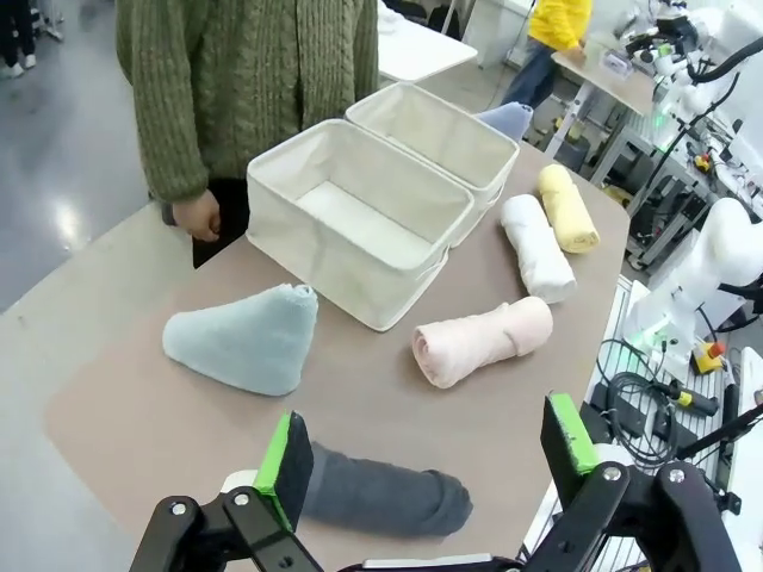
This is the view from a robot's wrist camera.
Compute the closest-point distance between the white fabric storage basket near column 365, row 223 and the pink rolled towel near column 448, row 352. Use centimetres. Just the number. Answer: 3.3
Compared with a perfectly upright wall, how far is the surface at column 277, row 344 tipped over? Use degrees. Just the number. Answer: 5
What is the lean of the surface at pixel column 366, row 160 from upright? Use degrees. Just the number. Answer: 1
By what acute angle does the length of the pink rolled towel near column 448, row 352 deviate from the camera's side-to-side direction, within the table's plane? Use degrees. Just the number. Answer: 19
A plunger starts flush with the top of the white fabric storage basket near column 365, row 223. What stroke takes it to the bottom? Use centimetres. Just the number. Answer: 13.2
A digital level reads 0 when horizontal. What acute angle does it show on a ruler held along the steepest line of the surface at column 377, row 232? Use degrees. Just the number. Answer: 1
